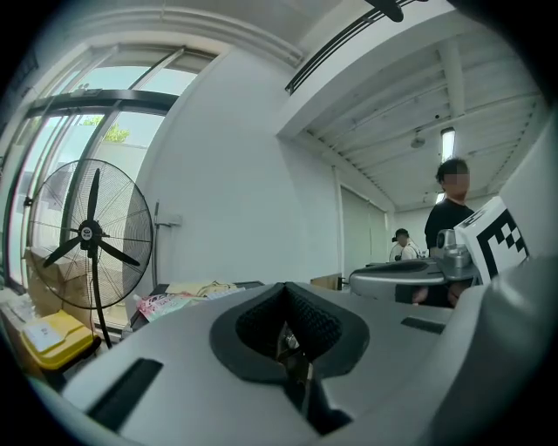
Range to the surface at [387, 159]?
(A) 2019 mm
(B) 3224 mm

A

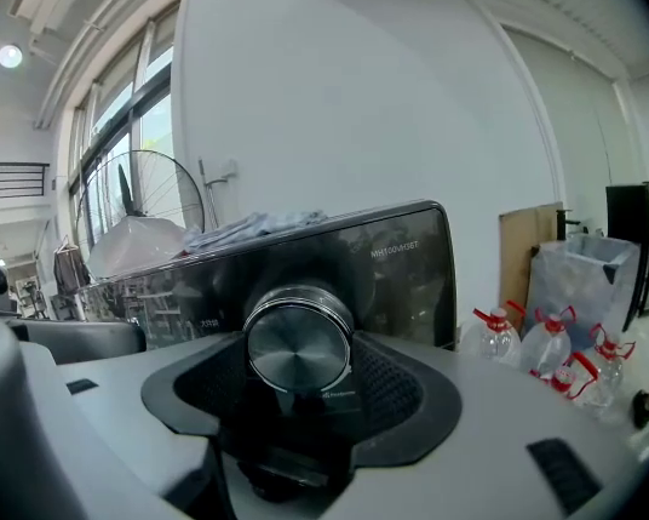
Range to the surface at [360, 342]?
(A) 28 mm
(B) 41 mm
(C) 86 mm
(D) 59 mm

C

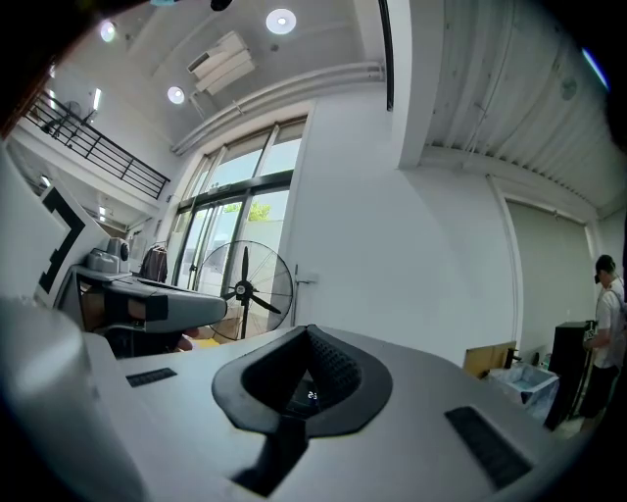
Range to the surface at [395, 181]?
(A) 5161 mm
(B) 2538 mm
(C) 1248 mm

C

